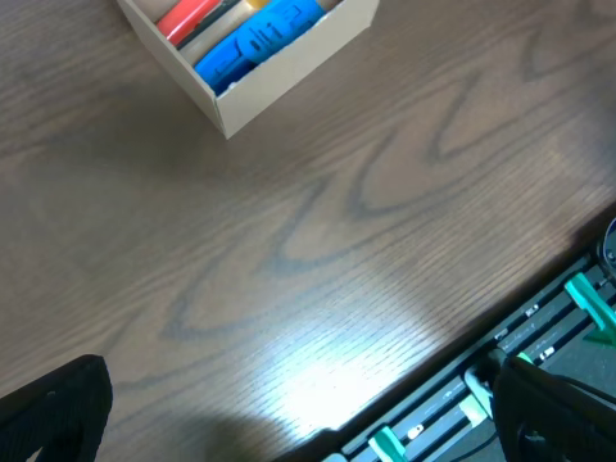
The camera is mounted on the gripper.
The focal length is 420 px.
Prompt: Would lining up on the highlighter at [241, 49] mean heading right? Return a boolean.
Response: false

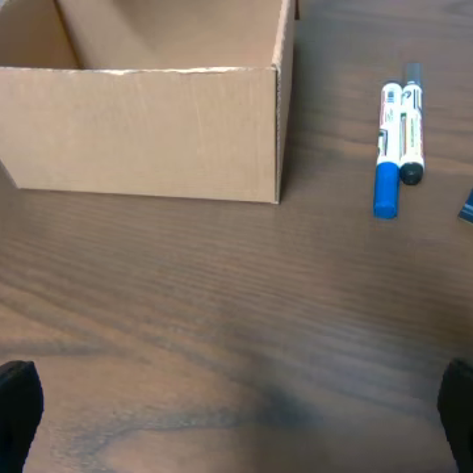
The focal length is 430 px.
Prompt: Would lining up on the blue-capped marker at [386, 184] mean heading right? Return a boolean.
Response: true

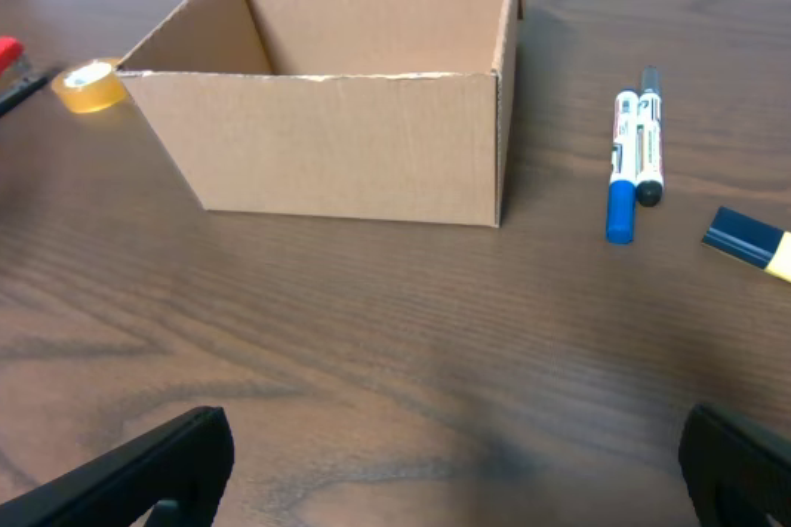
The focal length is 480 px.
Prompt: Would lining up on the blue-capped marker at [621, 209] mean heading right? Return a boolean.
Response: true

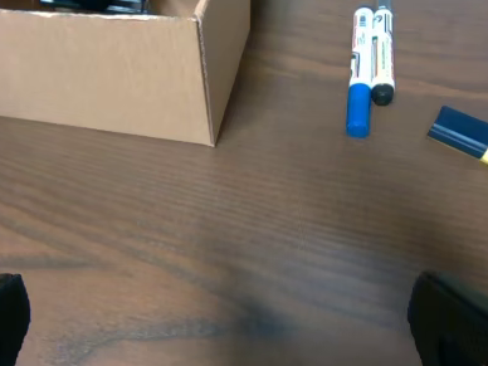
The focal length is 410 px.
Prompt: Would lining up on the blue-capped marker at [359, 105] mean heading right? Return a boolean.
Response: true

